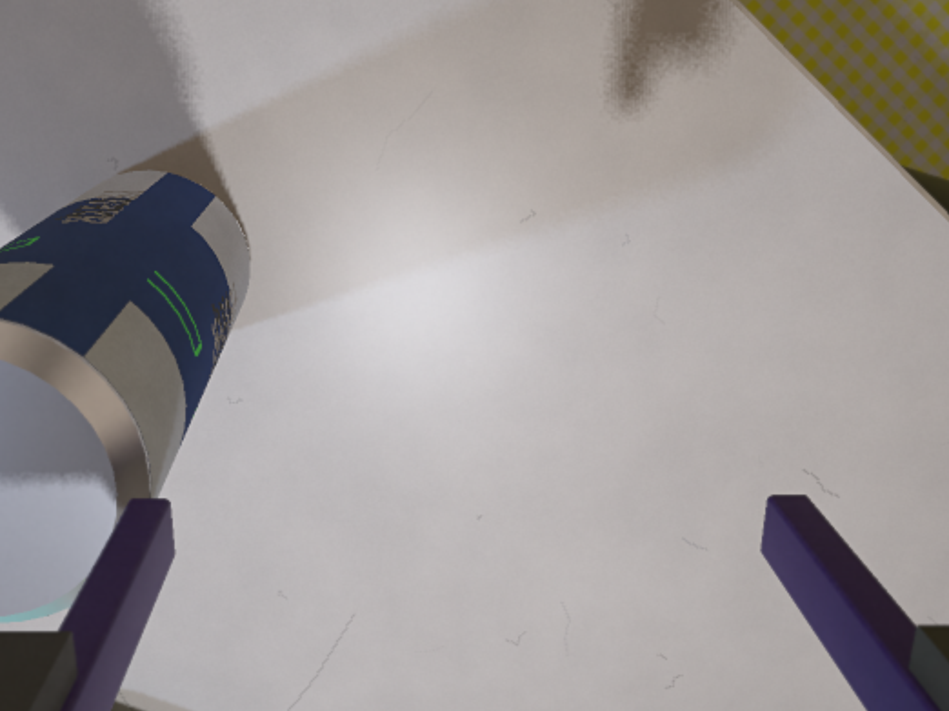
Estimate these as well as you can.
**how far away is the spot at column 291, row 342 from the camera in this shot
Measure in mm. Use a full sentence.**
The camera sees the spot at column 291, row 342 at a depth of 279 mm.

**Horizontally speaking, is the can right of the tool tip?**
No.

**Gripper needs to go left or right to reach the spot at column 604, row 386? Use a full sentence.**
To center on the spot at column 604, row 386, the arm must translate right.

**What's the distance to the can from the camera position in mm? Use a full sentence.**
The estimated depth of the can from the camera is 138 mm.

